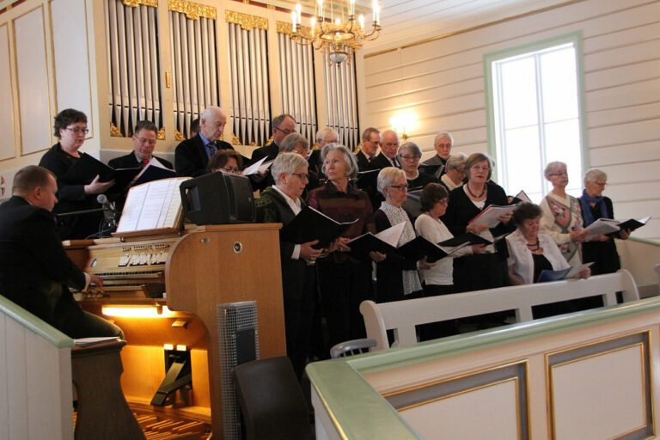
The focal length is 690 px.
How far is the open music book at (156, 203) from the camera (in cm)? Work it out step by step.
Edge pixels: (114, 234), (188, 178)
Actual size parallel to the image plane ≈ 47.6 cm
Size in the image = √((188 − 114)² + (234 − 178)²) = 93 px
Depth = focal length × actual size / size in the image = 690 × 47.6 / 93 = 353.2 cm
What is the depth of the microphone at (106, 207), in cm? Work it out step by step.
Edge pixels: (101, 194), (114, 221)
Actual size parallel to the image plane ≈ 17.8 cm
Size in the image = √((114 − 101)² + (221 − 194)²) = 30 px
Depth = focal length × actual size / size in the image = 690 × 17.8 / 30 = 409.4 cm
